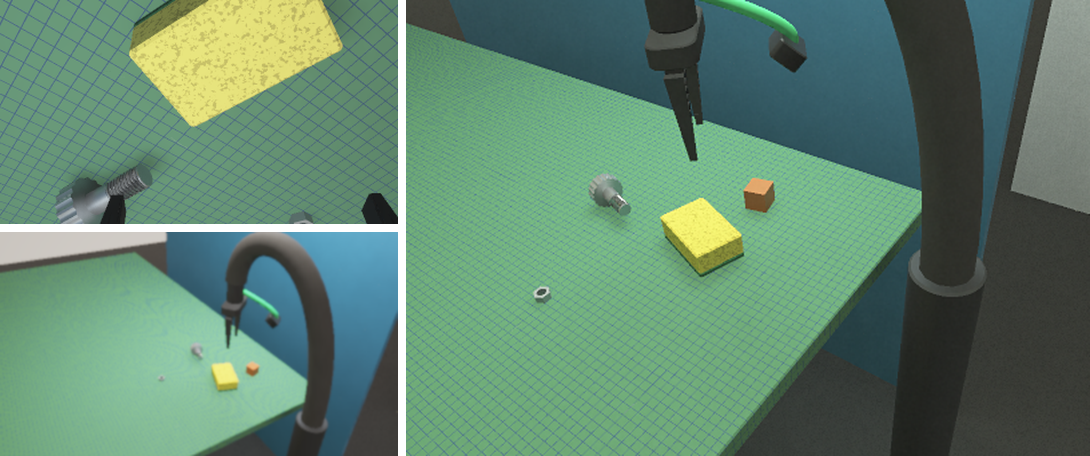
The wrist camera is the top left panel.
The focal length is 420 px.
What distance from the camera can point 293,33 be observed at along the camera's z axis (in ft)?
0.767

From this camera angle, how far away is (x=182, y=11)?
0.233 metres

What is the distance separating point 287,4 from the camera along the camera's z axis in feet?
0.732

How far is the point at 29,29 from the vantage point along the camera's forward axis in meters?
0.266

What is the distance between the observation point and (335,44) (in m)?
0.239

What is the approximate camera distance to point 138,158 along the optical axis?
1.112 ft

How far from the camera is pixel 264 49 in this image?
23.9 cm

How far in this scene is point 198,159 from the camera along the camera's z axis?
34.2 cm

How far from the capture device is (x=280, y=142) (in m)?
0.334

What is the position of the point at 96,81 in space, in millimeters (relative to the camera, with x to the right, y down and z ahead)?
(-71, -21, 292)
